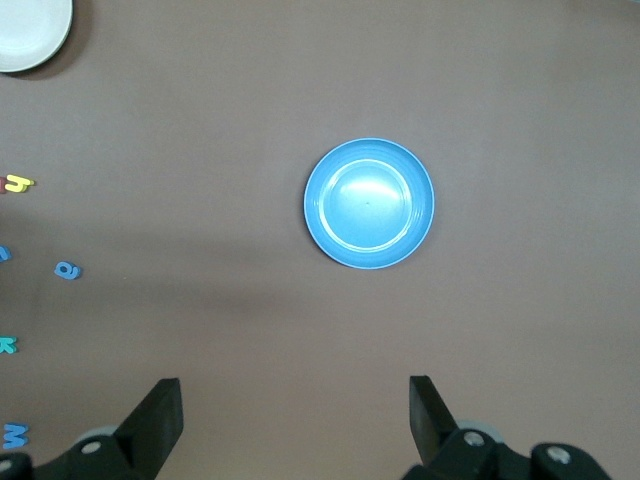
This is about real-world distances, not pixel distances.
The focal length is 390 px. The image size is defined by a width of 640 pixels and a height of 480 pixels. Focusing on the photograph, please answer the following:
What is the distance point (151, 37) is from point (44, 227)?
1.086 ft

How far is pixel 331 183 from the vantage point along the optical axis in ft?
1.944

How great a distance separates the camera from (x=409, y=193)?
1.964ft

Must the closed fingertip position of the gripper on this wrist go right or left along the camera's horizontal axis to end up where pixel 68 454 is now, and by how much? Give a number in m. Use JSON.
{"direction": "left", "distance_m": 0.056}

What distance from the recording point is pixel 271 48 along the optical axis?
0.577 metres

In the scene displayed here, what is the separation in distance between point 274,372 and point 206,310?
5.86 inches

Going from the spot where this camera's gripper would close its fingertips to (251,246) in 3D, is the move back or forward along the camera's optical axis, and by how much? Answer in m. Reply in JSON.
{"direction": "forward", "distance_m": 0.442}

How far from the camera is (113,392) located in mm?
620

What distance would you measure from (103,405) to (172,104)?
1.614 feet

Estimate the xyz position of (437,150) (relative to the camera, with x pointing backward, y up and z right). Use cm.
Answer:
(-60.3, 14.2, 18.0)

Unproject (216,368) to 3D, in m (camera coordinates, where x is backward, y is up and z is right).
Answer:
(-0.623, -0.205, -0.170)

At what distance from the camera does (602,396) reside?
65.4 centimetres

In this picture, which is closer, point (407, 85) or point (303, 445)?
point (407, 85)

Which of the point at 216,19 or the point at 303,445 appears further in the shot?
the point at 303,445

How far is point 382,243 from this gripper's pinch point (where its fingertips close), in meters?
0.458

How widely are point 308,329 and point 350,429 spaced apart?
0.187 metres

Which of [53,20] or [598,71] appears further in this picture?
[598,71]

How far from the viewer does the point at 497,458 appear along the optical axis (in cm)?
9.8

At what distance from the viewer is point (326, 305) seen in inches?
24.39

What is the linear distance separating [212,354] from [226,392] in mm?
68

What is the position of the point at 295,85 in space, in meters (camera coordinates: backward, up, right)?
(-0.585, 0.237, -0.040)

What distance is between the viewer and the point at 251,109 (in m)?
0.585

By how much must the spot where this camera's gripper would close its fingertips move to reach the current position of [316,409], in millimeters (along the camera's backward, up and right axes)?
(-473, -218, 2)

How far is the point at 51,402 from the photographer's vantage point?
24.34 inches

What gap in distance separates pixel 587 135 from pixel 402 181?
0.307m
